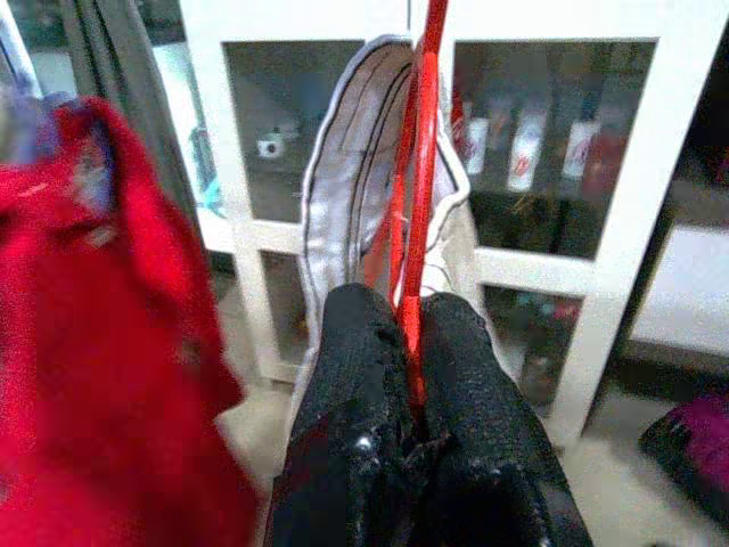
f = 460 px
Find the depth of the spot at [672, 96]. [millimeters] 606
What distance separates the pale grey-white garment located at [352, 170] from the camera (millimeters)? 146
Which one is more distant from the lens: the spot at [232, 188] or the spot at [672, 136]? spot at [232, 188]
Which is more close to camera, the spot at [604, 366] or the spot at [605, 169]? spot at [605, 169]
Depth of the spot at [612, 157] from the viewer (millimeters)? 681
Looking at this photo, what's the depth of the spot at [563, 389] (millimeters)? 889
